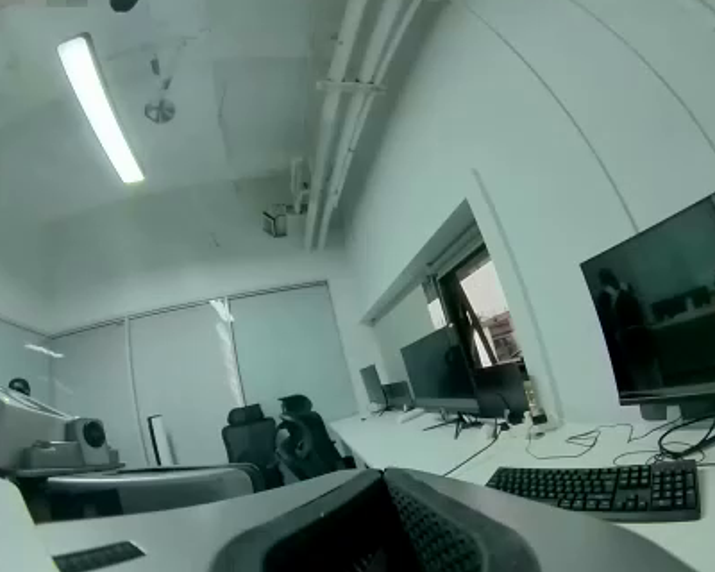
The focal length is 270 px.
Prompt: Is distance camera to the surface at (x=143, y=331) smaller than 6.4 m? (yes/no)
Response: yes

Prompt: Looking at this photo, what's the depth of the keyboard at pixel (x=605, y=492)?
Response: approximately 0.27 m

Prompt: Which is nearer to us in this shot, the surface at (x=240, y=136) or the surface at (x=345, y=113)?
Response: the surface at (x=345, y=113)

Prompt: What distance is the surface at (x=488, y=149) from the camera at?
Response: approximately 1.08 m

Prompt: Estimate depth: the surface at (x=479, y=167).
Response: approximately 1.15 m

Prompt: how far away is the surface at (x=379, y=256) from the camera in this shot
Response: approximately 2.35 m

Prompt: What is the distance between the camera and the surface at (x=158, y=358)?
Response: approximately 2.64 m

